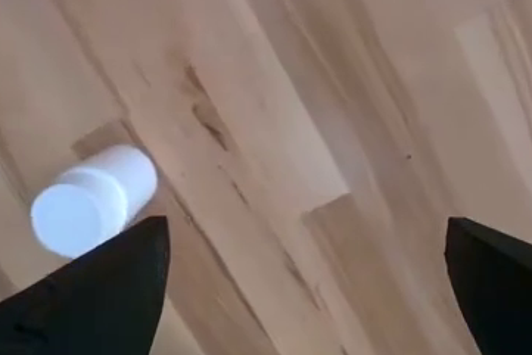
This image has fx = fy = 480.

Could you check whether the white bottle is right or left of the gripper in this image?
Left
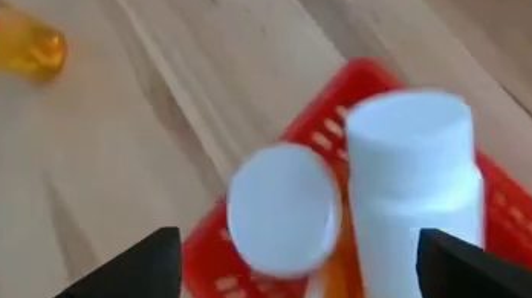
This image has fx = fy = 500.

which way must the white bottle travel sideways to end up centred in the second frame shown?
Left
